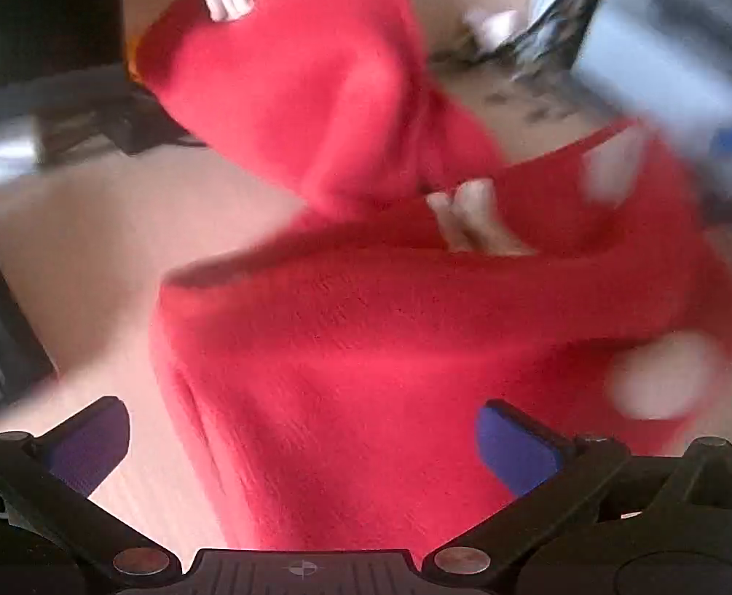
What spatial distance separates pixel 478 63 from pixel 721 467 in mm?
532

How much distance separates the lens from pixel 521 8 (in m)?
0.504

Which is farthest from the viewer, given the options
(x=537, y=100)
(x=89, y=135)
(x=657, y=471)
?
(x=537, y=100)

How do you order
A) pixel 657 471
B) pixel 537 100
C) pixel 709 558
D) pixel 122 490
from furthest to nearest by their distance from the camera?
pixel 537 100 > pixel 122 490 > pixel 657 471 > pixel 709 558

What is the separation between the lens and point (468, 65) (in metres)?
0.525

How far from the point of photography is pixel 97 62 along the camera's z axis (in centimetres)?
23.3

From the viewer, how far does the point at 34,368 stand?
0.217 meters

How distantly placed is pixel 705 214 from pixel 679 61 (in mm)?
159

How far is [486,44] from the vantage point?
1.694 ft

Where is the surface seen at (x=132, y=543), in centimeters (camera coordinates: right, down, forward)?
(-3.0, 3.3, 6.2)

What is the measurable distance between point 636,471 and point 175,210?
32.8cm

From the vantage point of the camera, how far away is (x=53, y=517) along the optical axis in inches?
2.51

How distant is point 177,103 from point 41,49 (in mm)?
99

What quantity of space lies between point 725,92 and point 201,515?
1.838ft

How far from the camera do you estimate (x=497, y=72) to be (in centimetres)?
52.9

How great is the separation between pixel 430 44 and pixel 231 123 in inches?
11.09

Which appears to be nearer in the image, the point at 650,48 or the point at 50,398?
the point at 50,398

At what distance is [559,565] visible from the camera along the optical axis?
0.194ft

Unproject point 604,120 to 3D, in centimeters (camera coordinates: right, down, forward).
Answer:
(27.7, -19.6, 55.3)

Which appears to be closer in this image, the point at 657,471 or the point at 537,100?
the point at 657,471

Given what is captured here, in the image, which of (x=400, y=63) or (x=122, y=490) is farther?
(x=400, y=63)

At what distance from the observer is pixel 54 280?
287 millimetres

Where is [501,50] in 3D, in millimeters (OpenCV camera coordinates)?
(150, -259, 523)
